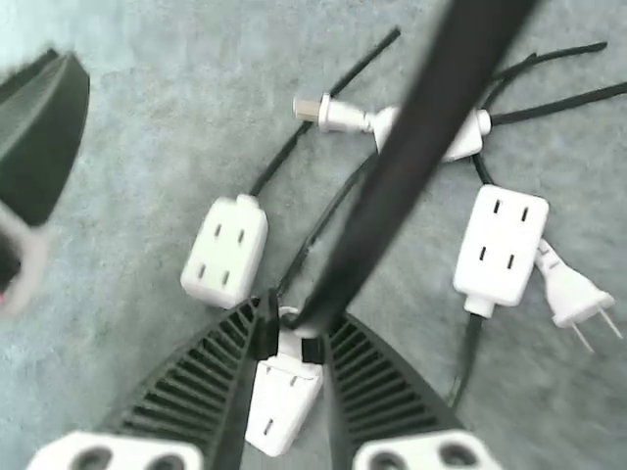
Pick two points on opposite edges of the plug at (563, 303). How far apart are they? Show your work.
True size ≈ 2.4 cm
Opposite edges: (552, 318), (585, 278)
Apparent size = √((585 - 552)² + (318 - 278)²) = 52 px
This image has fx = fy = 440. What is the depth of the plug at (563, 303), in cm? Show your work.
Depth = focal length · true size / apparent size = 440 · 2.4 / 52 = 20.3 cm
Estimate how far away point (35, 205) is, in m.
0.139
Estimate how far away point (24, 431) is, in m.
0.221
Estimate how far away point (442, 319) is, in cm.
20.8
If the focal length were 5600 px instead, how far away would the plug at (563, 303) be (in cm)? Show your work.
Depth = focal length · true size / apparent size = 5600 · 2.4 / 52 = 258.5 cm
